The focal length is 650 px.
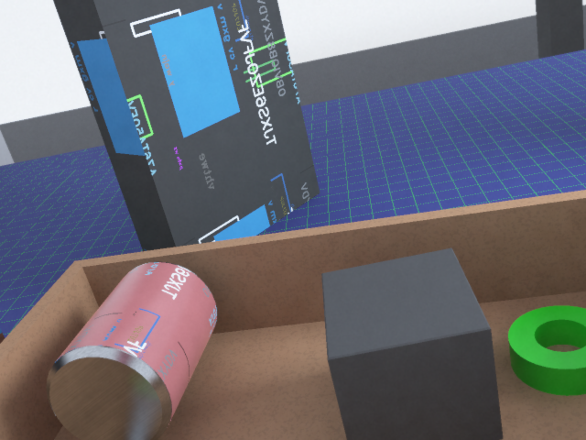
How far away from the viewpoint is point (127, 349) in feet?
1.20

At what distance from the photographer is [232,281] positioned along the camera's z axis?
48.1 centimetres

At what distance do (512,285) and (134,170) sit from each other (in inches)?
13.01

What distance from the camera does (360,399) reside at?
33.1 cm

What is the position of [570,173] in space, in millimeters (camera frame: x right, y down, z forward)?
(275, -46, 626)

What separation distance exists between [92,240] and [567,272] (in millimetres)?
517

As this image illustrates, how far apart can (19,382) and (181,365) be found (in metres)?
0.10

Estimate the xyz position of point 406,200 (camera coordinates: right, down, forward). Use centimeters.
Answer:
(11.6, -2.0, 65.6)

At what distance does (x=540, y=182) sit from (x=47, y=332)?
18.07 inches

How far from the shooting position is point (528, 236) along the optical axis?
43.2 cm

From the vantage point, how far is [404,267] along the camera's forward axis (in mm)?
384

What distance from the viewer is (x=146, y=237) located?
2.014ft

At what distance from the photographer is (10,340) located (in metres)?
0.41

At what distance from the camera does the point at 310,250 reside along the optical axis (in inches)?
18.12

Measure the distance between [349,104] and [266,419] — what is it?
2.354 ft

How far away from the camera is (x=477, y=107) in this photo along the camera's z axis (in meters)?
0.88

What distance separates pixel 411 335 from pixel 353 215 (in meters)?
0.33

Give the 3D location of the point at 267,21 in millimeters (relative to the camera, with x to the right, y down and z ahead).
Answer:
(-24, -193, 633)
